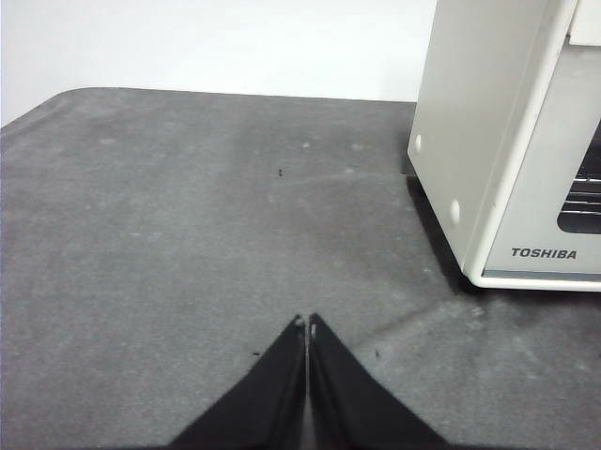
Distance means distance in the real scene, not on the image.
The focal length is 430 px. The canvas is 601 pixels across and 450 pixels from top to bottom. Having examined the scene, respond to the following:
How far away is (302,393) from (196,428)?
1.49 inches

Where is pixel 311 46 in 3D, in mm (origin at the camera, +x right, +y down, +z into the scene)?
(6, -271, 644)

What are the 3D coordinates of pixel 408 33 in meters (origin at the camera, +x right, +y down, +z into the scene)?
(0.149, -0.286, 0.636)

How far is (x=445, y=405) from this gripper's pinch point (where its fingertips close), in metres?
0.148

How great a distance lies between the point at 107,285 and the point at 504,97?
0.912 ft

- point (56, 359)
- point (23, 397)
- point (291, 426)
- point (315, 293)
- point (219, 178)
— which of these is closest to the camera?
point (291, 426)

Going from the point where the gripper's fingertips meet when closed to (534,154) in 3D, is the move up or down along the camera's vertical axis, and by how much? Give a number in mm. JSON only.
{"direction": "up", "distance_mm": 68}

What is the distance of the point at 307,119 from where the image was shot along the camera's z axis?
0.598m

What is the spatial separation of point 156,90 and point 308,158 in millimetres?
330

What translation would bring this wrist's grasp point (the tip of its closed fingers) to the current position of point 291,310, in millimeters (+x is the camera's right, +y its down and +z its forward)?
(-12, 28, 162)

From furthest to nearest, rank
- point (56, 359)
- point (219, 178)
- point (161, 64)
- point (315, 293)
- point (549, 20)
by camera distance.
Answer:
point (161, 64) > point (219, 178) > point (315, 293) > point (56, 359) > point (549, 20)

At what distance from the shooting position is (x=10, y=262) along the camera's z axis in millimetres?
313

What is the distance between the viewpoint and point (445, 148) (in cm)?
32.6

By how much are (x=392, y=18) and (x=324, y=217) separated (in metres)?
0.394

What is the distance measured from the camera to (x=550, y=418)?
22.9 centimetres

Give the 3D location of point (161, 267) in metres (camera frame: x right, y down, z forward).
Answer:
(-0.108, 0.031, 0.316)

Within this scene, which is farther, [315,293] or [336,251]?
[336,251]

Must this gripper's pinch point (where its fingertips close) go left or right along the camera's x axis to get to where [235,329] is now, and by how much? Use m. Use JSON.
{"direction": "left", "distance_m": 0.047}

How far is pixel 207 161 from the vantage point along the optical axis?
469mm

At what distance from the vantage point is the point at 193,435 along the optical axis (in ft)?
0.224

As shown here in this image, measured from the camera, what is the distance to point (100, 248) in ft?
1.086

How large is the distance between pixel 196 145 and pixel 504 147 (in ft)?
1.196

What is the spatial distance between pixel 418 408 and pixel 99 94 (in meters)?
0.628

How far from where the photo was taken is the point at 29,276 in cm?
30.1

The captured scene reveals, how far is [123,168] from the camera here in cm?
44.6

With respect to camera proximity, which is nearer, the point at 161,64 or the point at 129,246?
the point at 129,246
